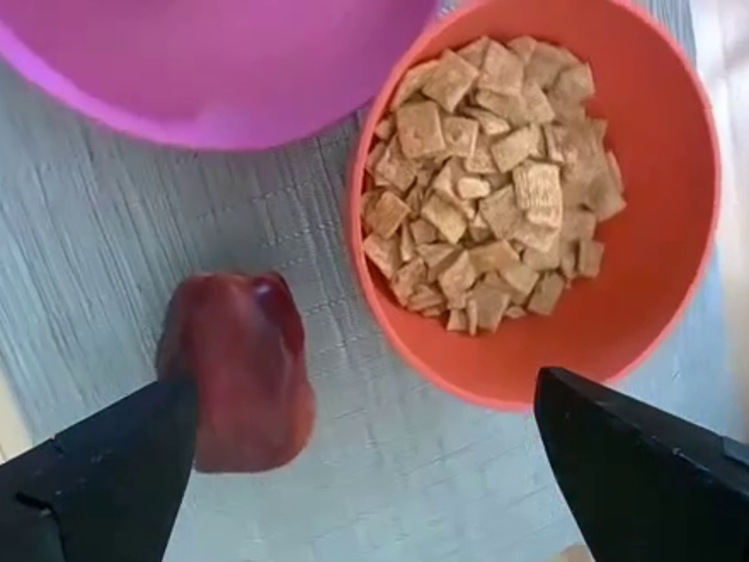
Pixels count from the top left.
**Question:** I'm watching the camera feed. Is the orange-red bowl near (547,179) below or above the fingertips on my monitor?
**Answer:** In the frame, the orange-red bowl near (547,179) is above the fingertips.

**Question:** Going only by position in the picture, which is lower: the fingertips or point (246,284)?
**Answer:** The fingertips are lower in the picture.

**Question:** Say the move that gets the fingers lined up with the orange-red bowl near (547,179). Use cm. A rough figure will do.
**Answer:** Slide 8 centimetres right and 3 centimetres up.

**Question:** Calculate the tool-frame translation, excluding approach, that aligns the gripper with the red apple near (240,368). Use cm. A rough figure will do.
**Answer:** Move the gripper 4 centimetres left and 3 centimetres down.

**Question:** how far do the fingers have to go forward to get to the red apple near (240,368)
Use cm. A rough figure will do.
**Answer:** I'd say 8 centimetres.

